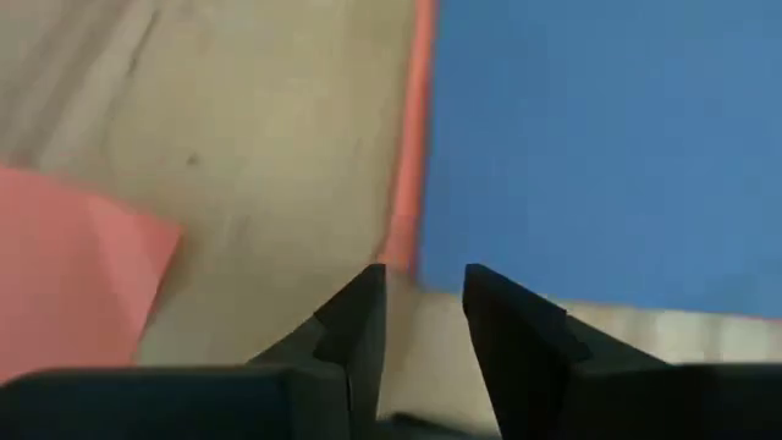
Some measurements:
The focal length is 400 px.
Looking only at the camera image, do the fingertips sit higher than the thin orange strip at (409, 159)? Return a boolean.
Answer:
False.
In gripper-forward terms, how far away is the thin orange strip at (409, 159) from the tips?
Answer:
~1.4 in.
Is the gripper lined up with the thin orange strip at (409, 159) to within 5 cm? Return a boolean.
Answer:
True
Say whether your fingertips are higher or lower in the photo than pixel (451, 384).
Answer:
Higher.
